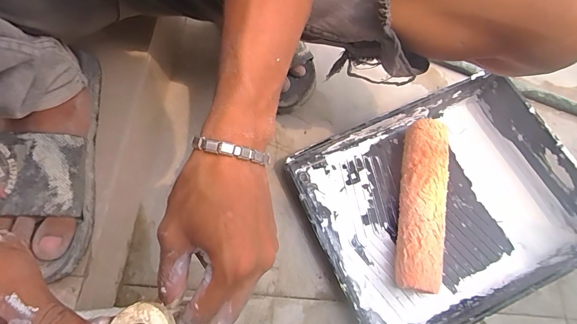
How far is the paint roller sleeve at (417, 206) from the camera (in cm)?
46.4
